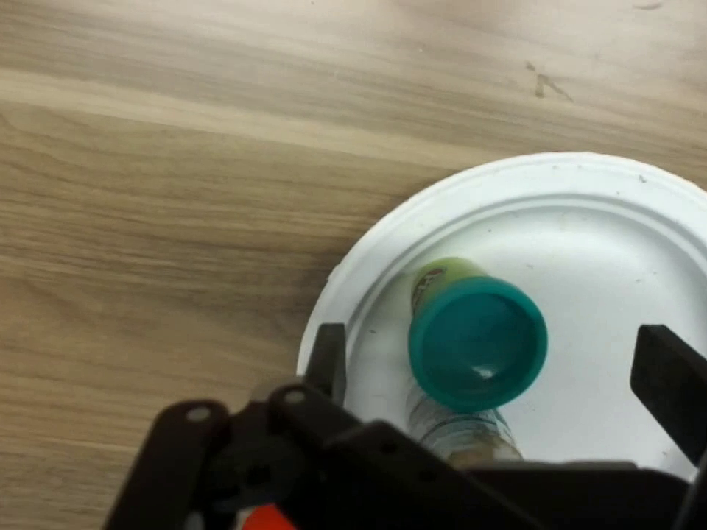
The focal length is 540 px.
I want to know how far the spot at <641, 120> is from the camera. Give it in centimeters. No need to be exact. roughly 22 cm
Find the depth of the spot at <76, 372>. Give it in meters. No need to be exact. roughly 0.26 m
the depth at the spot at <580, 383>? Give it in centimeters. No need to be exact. roughly 25 cm
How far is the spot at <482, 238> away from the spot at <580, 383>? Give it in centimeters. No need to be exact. roughly 9 cm
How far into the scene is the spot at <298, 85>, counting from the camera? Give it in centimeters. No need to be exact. roughly 22 cm
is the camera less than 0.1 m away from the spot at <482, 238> no
